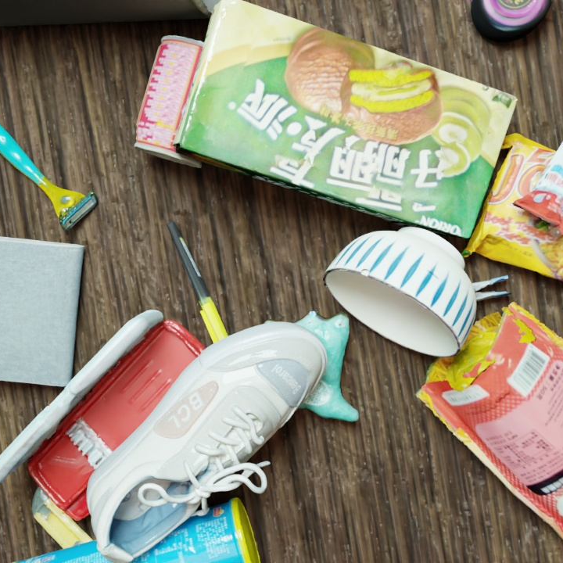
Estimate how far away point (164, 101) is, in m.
0.57
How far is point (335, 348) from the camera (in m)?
0.60
